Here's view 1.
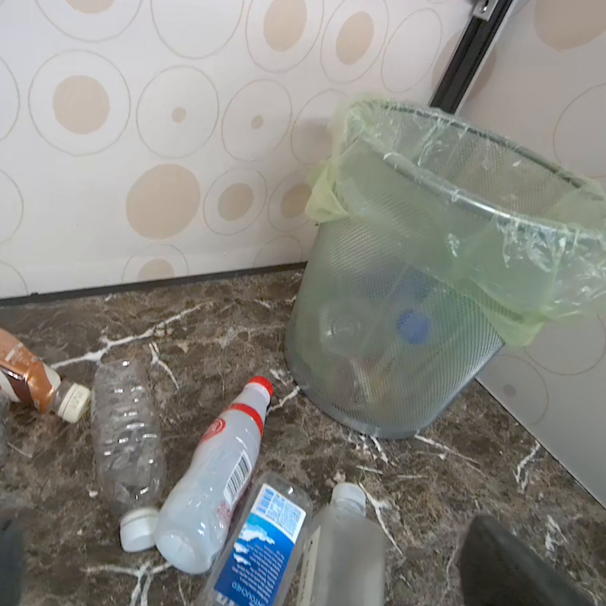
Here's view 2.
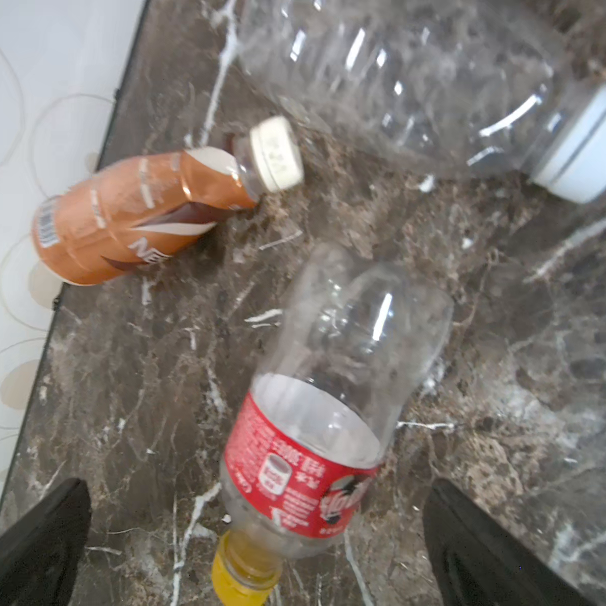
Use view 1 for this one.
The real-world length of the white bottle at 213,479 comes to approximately 19 centimetres.
